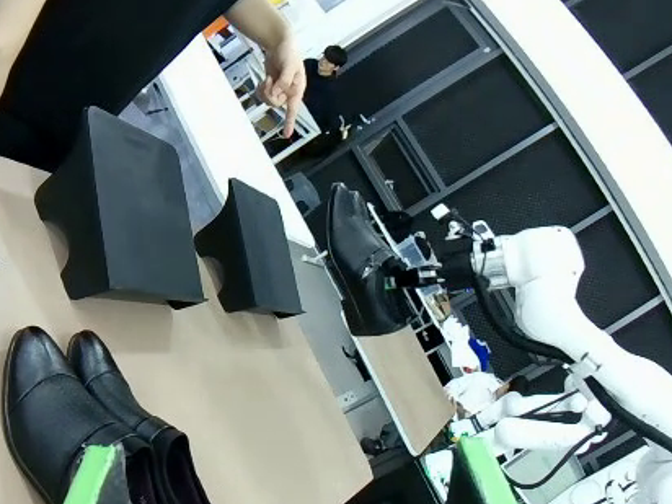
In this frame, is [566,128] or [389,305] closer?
[389,305]

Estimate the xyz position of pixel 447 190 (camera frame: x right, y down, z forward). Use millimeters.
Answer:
(904, -504, 4717)

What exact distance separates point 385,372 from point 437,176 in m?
2.871

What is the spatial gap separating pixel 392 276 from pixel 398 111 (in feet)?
13.493

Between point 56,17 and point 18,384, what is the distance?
20.61 inches

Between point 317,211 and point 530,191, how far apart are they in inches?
73.79

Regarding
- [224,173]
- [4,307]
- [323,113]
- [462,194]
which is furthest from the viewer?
[323,113]

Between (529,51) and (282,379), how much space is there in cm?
405.5

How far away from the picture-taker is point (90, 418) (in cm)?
47.6

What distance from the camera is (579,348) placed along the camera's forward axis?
34.55 inches

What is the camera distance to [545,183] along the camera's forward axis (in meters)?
4.393

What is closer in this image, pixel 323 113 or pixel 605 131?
pixel 605 131

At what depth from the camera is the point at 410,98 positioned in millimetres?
4874

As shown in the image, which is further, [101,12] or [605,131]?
[605,131]

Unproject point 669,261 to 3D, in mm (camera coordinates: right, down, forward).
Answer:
(2333, 34, 3690)

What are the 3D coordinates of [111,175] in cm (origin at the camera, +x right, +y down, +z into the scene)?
(-27.6, -9.8, 69.3)

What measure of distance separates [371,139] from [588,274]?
2.102m

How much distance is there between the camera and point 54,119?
81.9cm

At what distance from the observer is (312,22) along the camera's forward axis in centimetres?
508.9

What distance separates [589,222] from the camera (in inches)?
165.16

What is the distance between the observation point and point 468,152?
4.678 metres

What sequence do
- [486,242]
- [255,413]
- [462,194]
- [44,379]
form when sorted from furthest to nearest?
[462,194]
[486,242]
[255,413]
[44,379]

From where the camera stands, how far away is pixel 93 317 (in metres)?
0.667
